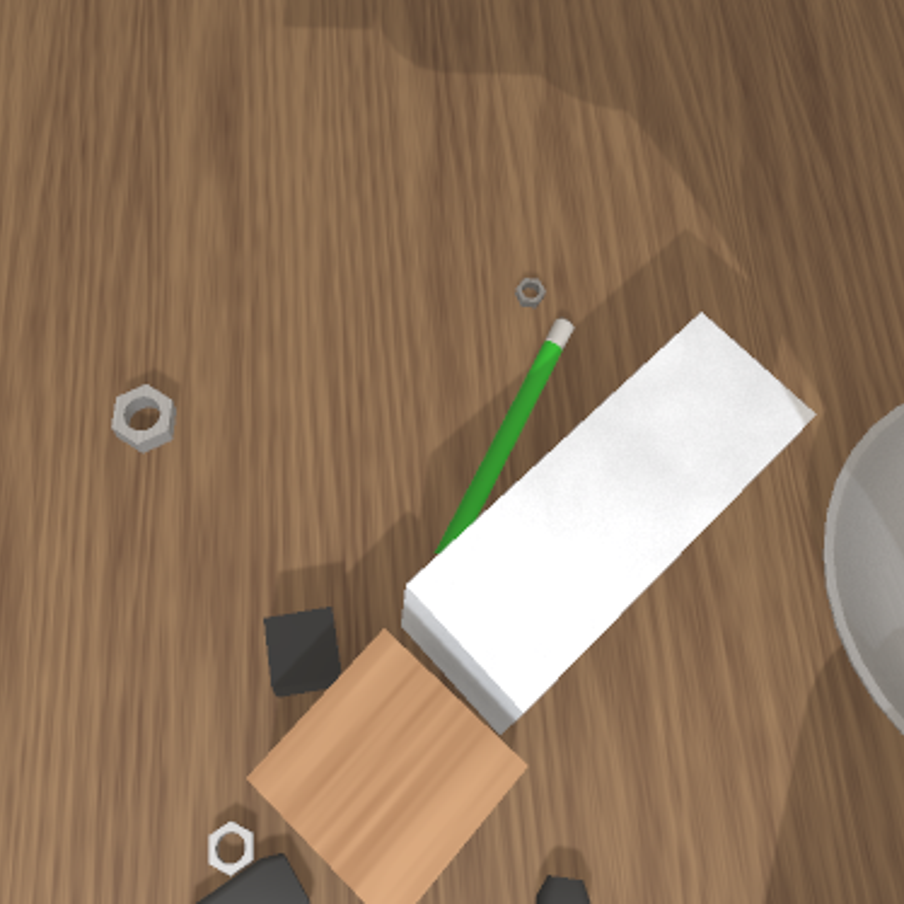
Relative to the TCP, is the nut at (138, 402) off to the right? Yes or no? no
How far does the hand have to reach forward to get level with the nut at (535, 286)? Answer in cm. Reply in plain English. Along the tool axis, the nut at (535, 286) sits beyond the tool tip by 31.3 cm.
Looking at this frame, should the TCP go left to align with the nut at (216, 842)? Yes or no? yes
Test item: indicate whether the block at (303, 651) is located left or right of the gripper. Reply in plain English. From the hand's current position, the block at (303, 651) is to the left.
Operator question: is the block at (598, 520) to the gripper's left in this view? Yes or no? no
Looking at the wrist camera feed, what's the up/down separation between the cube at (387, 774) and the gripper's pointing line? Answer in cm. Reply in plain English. The vertical component of the cube at (387, 774)'s offset from the gripper axis, in the wrist image, is 15.2 cm down.
